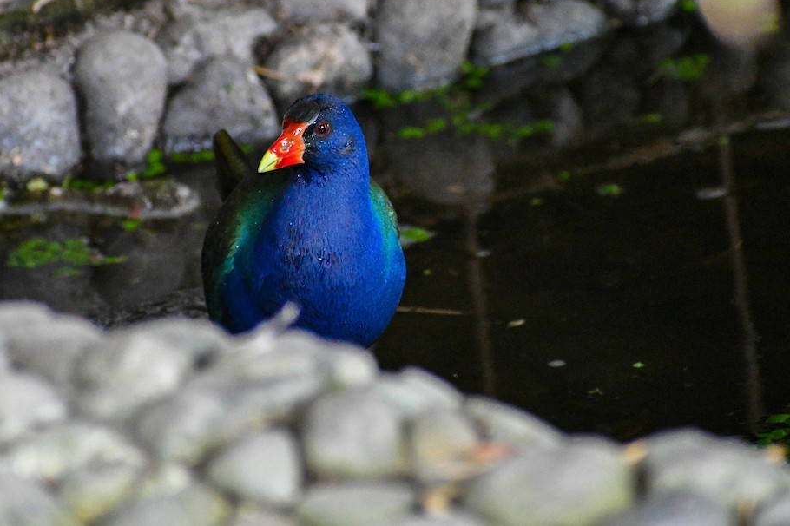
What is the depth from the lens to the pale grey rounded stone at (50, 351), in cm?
692.8
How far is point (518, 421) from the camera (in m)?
6.506
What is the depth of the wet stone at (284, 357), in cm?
690.6
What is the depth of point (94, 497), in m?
6.232
